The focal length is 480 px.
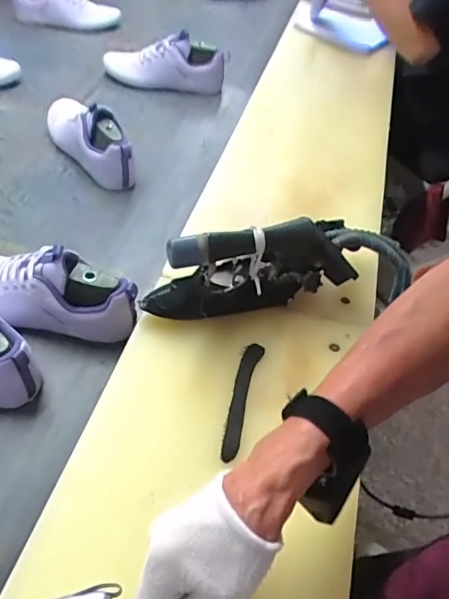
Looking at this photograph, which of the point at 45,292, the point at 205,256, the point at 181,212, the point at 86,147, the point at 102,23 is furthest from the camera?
the point at 102,23

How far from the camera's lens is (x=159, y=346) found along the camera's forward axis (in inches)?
20.64

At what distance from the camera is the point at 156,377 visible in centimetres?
50.2

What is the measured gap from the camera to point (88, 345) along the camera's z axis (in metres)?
0.600

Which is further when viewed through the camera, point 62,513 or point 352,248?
point 352,248

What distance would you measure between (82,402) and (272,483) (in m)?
0.312

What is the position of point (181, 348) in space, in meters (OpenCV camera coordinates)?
(-0.047, 0.054, 0.523)

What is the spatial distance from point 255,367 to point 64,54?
1026 mm

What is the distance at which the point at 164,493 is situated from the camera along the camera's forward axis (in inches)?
17.13

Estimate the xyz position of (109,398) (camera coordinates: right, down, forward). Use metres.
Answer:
(-0.118, 0.101, 0.490)

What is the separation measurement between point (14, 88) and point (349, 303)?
2.882 feet

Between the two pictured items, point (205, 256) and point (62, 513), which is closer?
point (62, 513)

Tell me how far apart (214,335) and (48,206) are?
0.407 meters

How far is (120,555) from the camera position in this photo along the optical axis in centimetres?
39.5

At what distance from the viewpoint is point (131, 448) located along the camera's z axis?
18.09 inches

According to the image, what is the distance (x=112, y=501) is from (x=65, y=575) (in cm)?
6.6

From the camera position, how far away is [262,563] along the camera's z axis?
0.299 m

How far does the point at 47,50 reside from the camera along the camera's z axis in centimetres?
122.4

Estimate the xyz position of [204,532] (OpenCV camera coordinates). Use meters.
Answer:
(-0.013, 0.147, 0.304)

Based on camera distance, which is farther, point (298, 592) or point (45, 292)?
point (45, 292)

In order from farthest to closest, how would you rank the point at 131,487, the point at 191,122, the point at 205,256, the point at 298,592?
the point at 191,122 → the point at 205,256 → the point at 131,487 → the point at 298,592

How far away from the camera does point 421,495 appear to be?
47.16 inches

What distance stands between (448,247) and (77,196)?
3.926 ft
